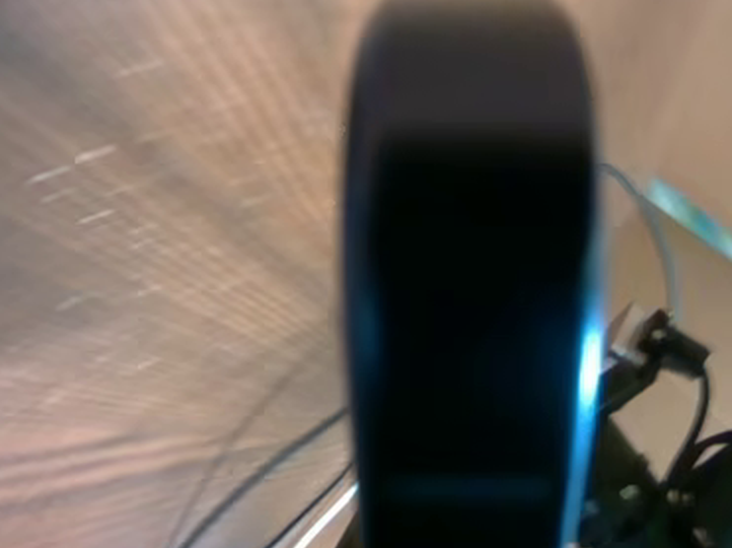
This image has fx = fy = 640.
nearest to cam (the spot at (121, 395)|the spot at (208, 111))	the spot at (208, 111)
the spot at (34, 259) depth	6.6in
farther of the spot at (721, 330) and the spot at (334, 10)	the spot at (721, 330)
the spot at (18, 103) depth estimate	5.4in
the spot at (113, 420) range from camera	9.6in
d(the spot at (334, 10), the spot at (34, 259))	4.0in
